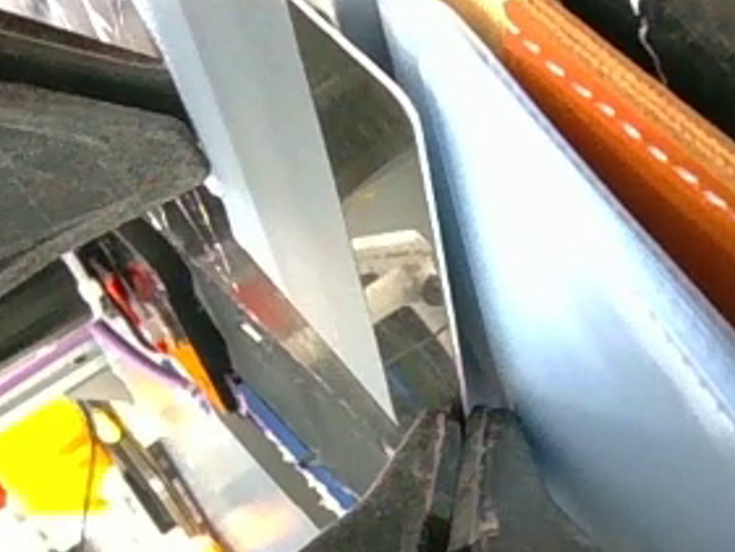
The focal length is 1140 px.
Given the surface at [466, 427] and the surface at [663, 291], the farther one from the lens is the surface at [466, 427].
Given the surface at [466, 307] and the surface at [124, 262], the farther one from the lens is the surface at [124, 262].
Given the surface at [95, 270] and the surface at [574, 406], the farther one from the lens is the surface at [95, 270].
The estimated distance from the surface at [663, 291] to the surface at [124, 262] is 32.7cm.
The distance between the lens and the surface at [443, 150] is 10.5cm.
